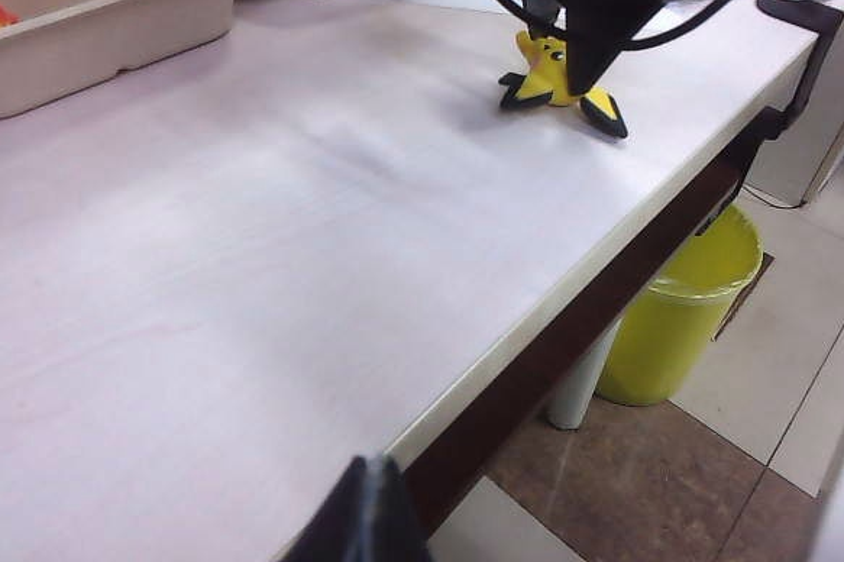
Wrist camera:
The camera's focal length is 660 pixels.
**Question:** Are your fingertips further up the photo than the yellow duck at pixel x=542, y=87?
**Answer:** no

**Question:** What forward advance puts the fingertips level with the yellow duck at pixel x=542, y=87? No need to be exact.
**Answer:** 10 in

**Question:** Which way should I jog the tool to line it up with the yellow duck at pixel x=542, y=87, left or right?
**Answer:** right

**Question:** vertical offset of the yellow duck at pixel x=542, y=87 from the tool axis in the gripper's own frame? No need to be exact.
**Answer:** 1 in down

